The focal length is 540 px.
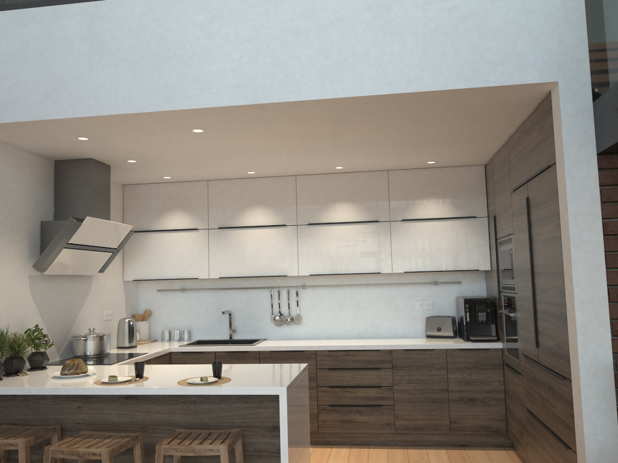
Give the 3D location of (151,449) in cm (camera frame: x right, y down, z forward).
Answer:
(-92, 128, 316)

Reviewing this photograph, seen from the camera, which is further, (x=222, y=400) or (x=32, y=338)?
(x=32, y=338)

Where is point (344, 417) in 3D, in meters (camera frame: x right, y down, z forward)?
(0.30, 1.57, 4.58)

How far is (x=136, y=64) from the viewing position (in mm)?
3140

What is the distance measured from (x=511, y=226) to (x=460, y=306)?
1.10m

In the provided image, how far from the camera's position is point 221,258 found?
16.8 ft

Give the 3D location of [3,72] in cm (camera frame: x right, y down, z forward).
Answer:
(-184, -96, 326)

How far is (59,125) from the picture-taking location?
332 cm

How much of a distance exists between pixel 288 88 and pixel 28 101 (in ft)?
5.16

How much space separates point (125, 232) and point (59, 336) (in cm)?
97

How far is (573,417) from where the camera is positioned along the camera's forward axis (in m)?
2.78

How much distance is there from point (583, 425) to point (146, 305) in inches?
164

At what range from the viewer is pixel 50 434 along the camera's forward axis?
3102mm

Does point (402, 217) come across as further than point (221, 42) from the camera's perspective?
Yes

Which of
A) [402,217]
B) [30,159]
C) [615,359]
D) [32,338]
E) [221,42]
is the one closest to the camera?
[615,359]

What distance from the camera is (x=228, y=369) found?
3.51 metres

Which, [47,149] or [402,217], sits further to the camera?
[402,217]

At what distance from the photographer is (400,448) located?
4483mm

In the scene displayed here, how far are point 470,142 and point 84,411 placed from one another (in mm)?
3189

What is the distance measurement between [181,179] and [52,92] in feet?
6.56

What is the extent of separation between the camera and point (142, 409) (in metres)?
3.19

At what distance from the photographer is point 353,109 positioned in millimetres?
3172

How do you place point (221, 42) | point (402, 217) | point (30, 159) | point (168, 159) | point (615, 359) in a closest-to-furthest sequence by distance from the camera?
point (615, 359) < point (221, 42) < point (30, 159) < point (168, 159) < point (402, 217)
